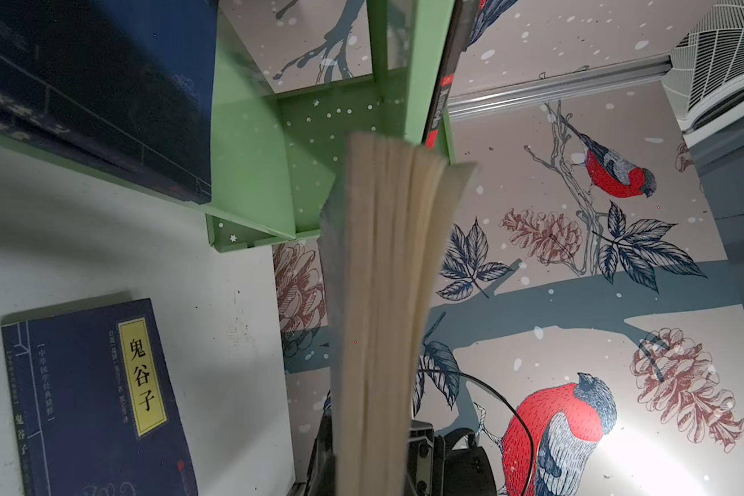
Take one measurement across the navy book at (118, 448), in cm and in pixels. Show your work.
True span ≈ 13.3 cm
Edges: (20, 463), (185, 438)
Span in pixels = sqrt((185 - 20)^2 + (463 - 438)^2) = 167 px
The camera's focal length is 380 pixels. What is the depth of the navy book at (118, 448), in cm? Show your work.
Depth = focal length * true span / span in pixels = 380 * 13.3 / 167 = 30.3 cm
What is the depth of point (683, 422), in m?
0.749
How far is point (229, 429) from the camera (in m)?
0.516
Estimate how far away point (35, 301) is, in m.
0.266
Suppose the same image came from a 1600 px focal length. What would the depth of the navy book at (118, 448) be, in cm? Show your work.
Depth = focal length * true span / span in pixels = 1600 * 13.3 / 167 = 127.4 cm
